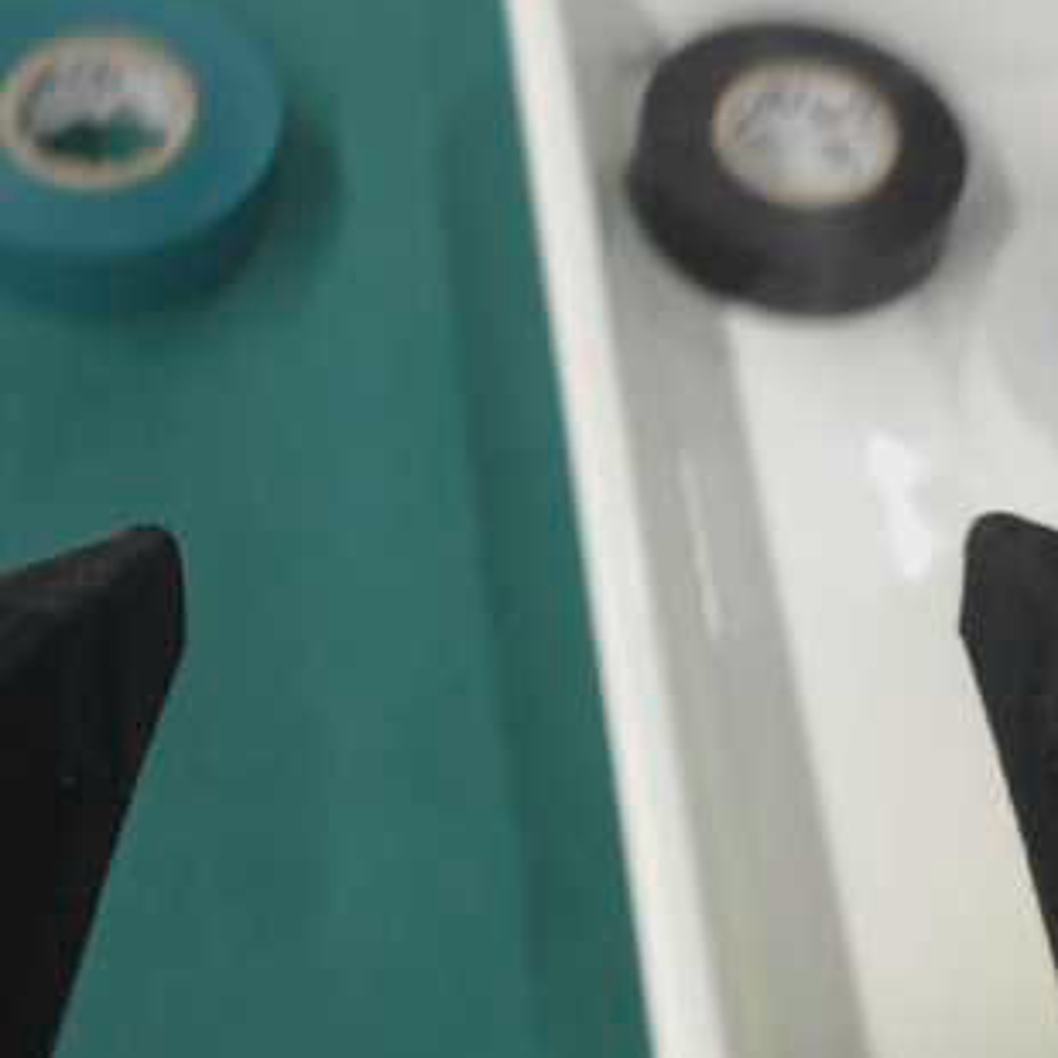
true width of the black tape @ <850, 251>	0.063 meters
